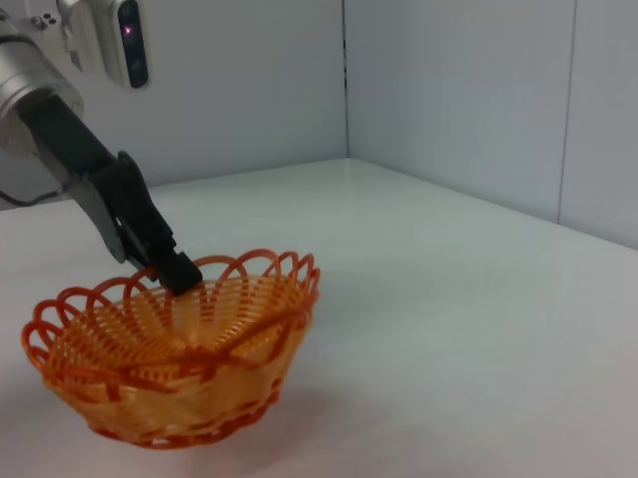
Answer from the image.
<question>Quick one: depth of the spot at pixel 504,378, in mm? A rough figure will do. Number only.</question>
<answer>378</answer>
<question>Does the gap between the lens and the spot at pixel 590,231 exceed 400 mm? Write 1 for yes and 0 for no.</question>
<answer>1</answer>
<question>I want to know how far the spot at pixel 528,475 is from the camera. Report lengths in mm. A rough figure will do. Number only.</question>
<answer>301</answer>
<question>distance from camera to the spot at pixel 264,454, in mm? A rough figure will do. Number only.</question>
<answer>325</answer>
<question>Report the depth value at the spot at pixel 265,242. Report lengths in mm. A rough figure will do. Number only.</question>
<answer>623</answer>
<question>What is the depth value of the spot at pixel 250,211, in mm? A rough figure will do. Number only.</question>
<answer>729</answer>
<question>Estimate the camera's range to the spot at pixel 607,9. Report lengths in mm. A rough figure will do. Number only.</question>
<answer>559</answer>
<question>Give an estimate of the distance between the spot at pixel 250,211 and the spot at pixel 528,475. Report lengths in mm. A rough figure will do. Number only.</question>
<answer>479</answer>
